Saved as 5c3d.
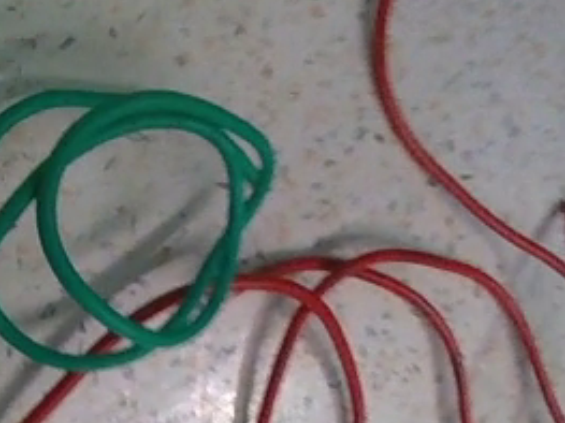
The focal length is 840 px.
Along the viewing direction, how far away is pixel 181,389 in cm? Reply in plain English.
The depth is 16.9 cm.
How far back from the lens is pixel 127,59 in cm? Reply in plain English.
15.8 cm, roughly.
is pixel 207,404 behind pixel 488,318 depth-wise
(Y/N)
N
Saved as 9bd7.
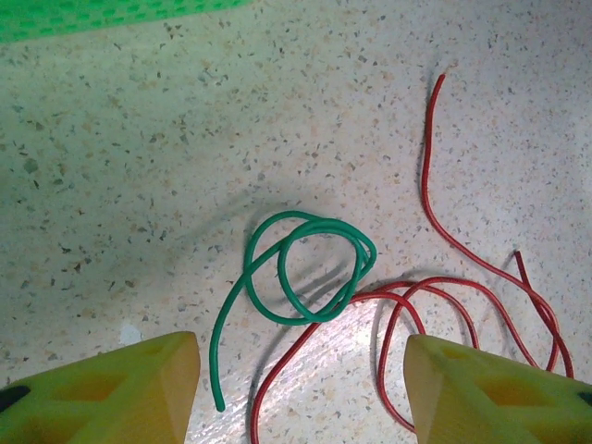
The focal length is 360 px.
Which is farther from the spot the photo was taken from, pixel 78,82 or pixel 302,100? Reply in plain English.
Pixel 302,100, by depth.
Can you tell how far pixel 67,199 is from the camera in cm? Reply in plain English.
About 13.1 cm from the camera.
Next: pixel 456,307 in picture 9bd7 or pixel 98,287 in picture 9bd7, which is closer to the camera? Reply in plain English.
It's pixel 98,287 in picture 9bd7.
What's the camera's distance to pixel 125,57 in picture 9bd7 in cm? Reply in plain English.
The depth is 14.0 cm.
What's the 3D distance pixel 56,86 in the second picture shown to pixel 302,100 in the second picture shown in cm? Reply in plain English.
About 9.9 cm, straight-line.
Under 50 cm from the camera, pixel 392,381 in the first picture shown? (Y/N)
Y
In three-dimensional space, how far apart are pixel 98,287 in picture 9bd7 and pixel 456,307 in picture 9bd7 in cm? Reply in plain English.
About 18.2 cm, straight-line.
